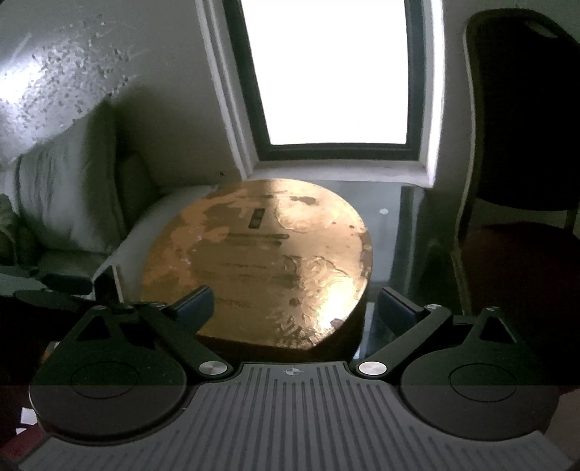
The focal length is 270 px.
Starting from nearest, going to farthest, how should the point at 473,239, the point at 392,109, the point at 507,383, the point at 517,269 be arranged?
the point at 507,383
the point at 517,269
the point at 473,239
the point at 392,109

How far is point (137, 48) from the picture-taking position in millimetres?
503

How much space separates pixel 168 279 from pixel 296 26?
64.1cm

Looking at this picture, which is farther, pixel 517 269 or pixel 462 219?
pixel 462 219

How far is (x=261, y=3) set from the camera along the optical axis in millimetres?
499

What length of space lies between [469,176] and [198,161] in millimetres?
686

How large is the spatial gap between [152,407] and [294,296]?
11.52 inches

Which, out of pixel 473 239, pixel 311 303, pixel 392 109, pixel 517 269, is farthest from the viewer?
pixel 392 109

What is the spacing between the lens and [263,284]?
34.8 cm

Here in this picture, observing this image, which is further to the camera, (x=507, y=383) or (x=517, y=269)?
(x=517, y=269)

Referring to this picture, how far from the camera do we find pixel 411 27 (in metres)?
0.447

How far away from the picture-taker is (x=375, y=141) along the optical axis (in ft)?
2.296

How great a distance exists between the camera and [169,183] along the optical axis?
2.618 ft

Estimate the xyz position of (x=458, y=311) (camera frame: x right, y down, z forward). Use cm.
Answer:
(27.7, 13.0, 39.7)

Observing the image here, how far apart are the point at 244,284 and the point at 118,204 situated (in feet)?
1.980

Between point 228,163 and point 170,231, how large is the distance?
329 mm

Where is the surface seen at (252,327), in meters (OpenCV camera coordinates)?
(-0.054, 0.108, 0.307)

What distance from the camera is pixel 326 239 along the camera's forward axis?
0.391 metres

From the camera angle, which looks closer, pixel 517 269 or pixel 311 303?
pixel 311 303

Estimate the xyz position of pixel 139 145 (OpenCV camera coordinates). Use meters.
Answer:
(-0.501, -0.286, 0.723)

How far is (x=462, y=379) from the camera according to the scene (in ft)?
0.159

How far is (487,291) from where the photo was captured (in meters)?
0.390

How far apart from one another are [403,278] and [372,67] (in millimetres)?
505
